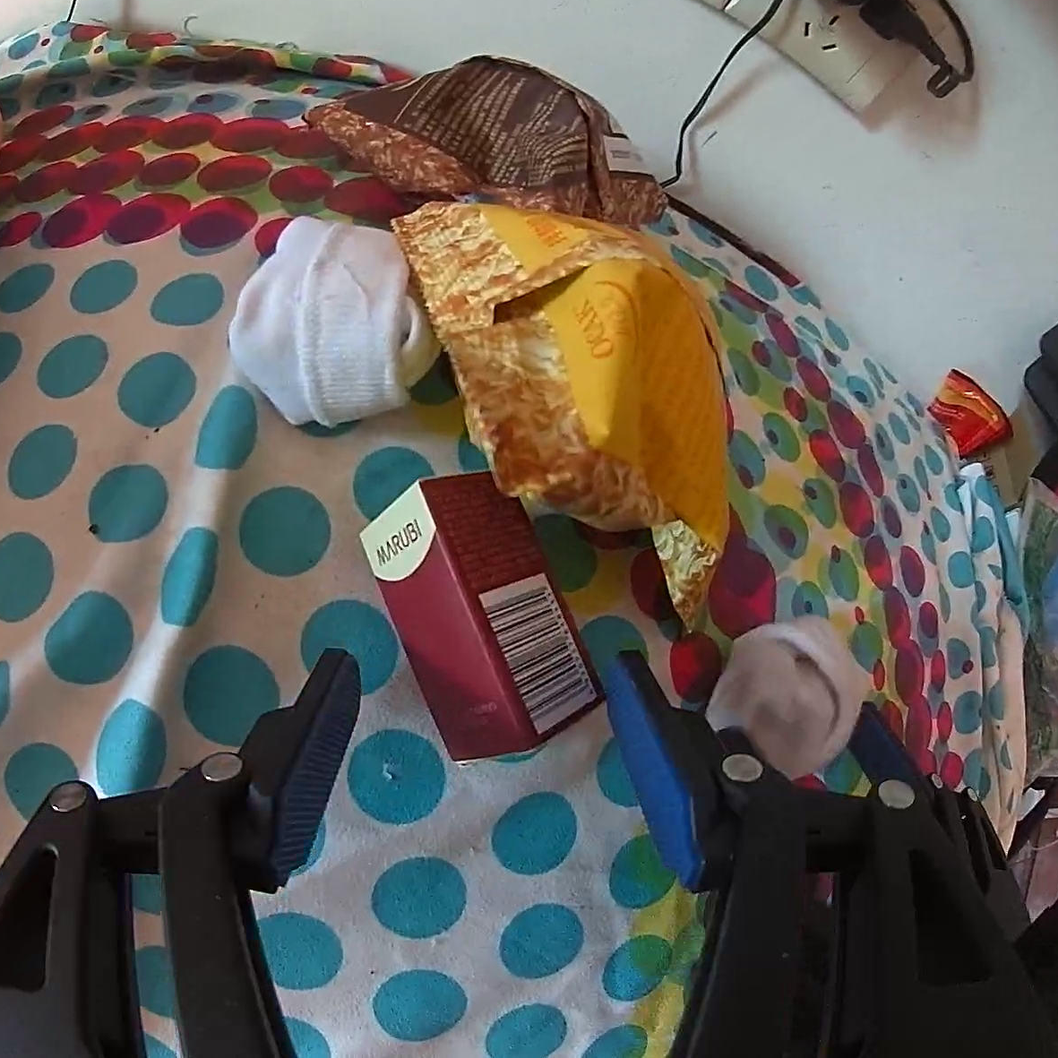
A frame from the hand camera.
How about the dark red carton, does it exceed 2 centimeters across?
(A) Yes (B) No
(A) Yes
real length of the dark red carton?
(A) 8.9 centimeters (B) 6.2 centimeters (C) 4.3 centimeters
(B) 6.2 centimeters
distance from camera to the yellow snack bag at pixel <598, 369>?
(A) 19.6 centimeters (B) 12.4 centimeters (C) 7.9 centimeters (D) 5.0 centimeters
(C) 7.9 centimeters
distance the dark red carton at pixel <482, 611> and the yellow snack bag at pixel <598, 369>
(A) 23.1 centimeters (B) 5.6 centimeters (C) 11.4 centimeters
(B) 5.6 centimeters
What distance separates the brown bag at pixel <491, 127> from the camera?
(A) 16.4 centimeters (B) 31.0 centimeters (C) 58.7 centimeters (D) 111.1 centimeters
(A) 16.4 centimeters
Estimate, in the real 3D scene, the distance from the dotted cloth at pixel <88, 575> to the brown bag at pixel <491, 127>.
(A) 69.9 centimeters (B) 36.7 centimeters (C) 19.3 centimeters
(C) 19.3 centimeters
